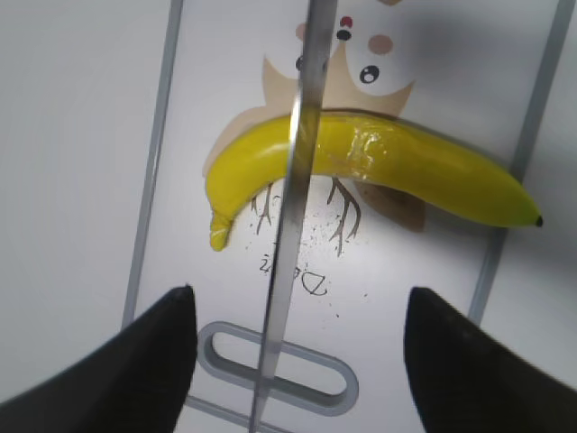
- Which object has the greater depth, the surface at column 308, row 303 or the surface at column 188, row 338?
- the surface at column 308, row 303
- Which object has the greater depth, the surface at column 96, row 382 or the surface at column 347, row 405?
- the surface at column 347, row 405
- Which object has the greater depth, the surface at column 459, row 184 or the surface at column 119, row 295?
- the surface at column 119, row 295
